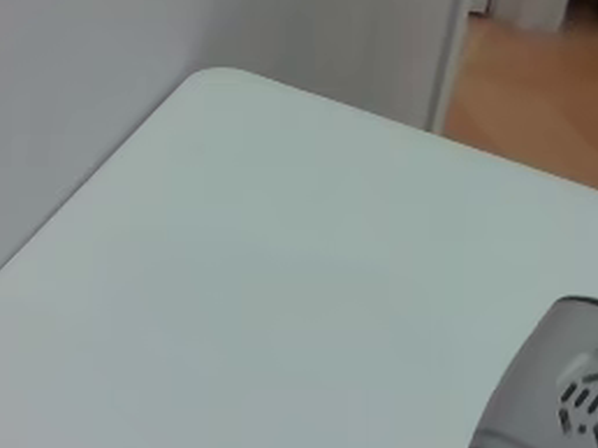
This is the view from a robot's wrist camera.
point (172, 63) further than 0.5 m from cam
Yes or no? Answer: Yes
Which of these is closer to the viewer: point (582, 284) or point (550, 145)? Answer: Point (582, 284)
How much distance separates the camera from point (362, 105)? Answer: 1.294 m
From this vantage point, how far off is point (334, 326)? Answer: 0.681 m
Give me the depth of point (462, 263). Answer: 0.731 m
